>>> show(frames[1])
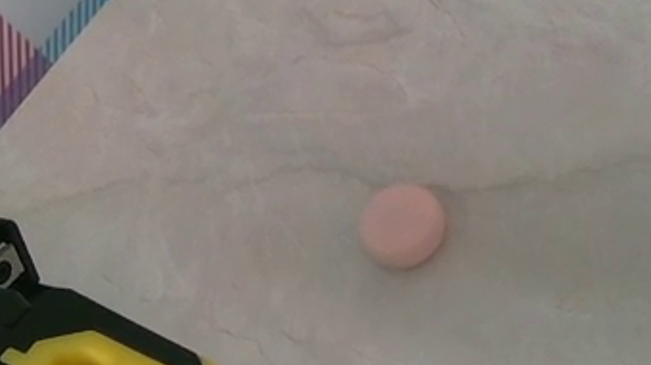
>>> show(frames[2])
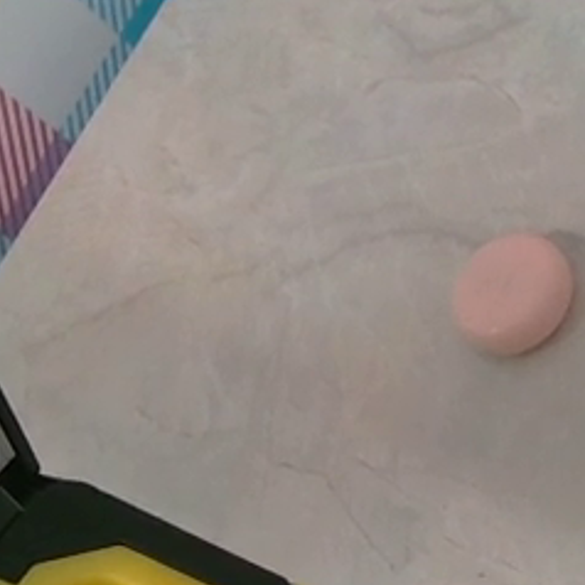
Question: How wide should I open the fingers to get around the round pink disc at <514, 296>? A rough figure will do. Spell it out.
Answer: fifty millimetres

